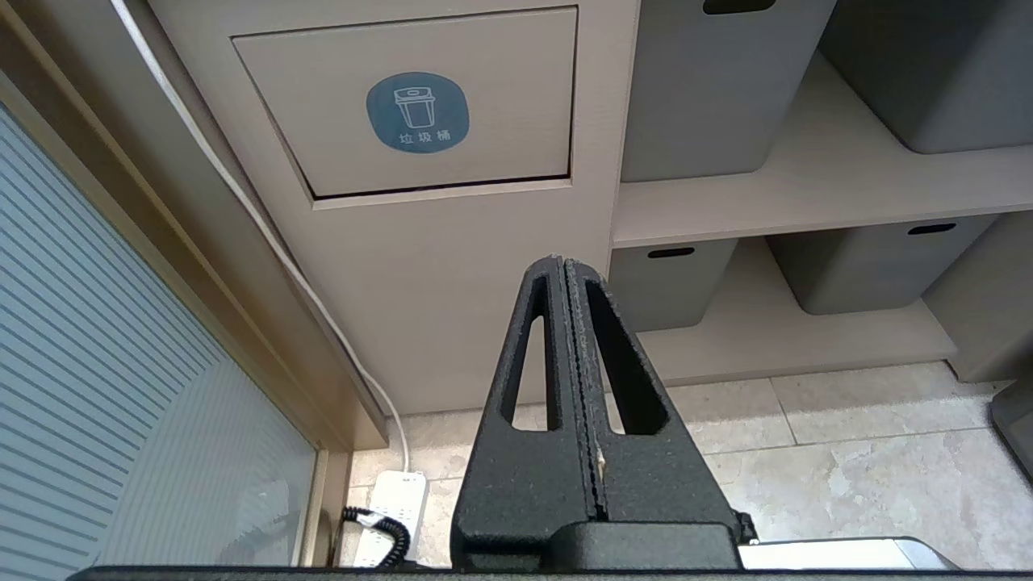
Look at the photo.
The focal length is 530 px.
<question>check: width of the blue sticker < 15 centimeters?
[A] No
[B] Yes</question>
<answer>[B] Yes</answer>
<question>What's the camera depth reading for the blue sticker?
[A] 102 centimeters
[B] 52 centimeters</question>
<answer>[B] 52 centimeters</answer>
